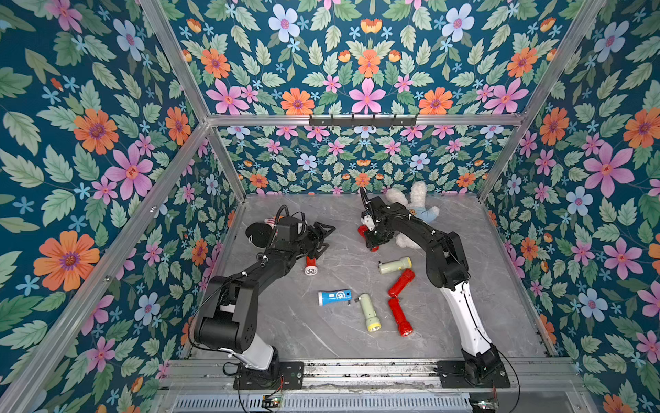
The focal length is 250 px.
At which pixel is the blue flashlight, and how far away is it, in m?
(323, 297), 0.862 m
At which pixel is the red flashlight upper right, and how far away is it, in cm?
(408, 275), 92.6 cm
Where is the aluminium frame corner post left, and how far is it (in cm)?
(161, 22), 70.8 cm
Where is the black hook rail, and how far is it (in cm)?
(332, 122), 93.9 cm
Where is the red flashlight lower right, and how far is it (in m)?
(405, 328), 0.814 m
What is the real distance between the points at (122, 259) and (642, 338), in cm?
122.8
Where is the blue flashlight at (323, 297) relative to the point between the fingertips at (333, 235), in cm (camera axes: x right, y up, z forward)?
-3.0, -20.9, -4.0
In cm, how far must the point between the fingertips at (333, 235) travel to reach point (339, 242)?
16.0
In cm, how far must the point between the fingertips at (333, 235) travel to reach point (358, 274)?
19.2
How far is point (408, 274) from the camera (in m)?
0.928
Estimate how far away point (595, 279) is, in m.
0.708
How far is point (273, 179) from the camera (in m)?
1.187
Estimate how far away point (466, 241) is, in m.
1.055
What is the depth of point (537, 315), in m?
0.916
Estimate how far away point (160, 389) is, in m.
0.738
